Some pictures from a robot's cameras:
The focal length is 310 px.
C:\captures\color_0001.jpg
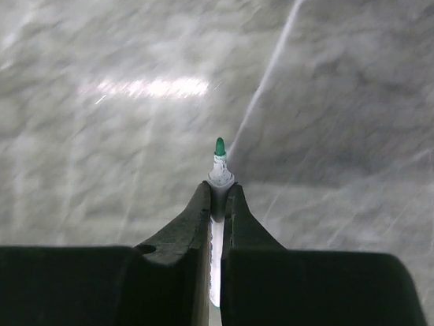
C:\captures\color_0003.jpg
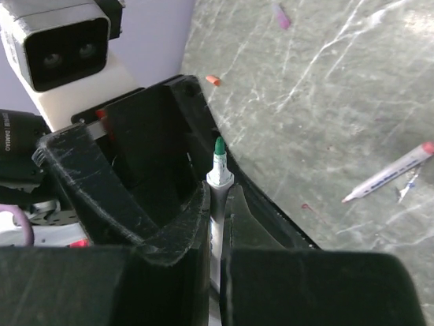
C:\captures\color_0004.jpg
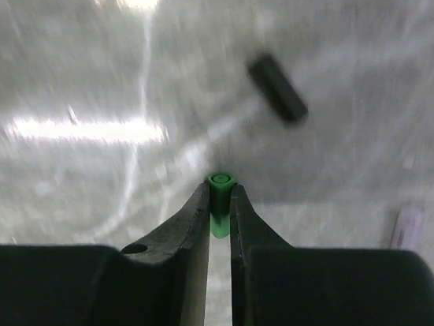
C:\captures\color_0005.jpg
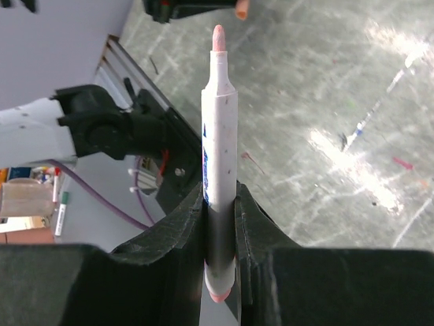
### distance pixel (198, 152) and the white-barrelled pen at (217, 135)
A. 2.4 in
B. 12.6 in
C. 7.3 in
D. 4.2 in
B

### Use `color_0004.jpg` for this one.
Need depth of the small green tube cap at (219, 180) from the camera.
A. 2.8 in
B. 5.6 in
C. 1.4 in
B

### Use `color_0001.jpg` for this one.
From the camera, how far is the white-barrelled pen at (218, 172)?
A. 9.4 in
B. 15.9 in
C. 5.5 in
C

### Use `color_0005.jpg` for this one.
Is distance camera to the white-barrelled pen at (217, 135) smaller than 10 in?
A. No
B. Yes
B

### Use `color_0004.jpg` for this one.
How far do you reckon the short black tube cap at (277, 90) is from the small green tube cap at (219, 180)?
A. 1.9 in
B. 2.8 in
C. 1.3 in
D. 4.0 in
A

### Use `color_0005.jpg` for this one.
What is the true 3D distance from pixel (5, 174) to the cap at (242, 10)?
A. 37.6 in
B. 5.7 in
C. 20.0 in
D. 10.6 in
A

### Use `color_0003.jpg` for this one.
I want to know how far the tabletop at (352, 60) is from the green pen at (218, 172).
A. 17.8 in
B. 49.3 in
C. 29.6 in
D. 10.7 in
D

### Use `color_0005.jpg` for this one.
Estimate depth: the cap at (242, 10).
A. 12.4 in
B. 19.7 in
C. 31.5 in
A

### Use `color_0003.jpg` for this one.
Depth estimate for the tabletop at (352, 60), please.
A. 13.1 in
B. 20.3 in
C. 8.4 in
A

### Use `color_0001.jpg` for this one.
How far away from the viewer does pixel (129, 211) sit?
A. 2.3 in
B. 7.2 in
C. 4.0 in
B

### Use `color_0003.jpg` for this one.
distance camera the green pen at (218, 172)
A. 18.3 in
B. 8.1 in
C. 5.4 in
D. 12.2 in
C

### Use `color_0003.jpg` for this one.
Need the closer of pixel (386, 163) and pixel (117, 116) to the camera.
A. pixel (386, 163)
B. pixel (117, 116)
B

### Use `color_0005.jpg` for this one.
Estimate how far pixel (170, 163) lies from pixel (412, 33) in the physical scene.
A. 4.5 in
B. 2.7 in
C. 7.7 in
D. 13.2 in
D

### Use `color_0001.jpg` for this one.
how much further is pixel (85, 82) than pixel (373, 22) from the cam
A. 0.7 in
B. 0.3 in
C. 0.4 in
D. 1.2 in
D

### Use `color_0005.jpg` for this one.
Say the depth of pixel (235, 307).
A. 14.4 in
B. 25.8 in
A

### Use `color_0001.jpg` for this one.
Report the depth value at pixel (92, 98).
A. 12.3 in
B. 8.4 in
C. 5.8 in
C

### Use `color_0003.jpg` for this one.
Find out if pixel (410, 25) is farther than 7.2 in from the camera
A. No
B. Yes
B

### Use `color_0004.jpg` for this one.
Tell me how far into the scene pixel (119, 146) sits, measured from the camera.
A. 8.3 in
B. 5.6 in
B

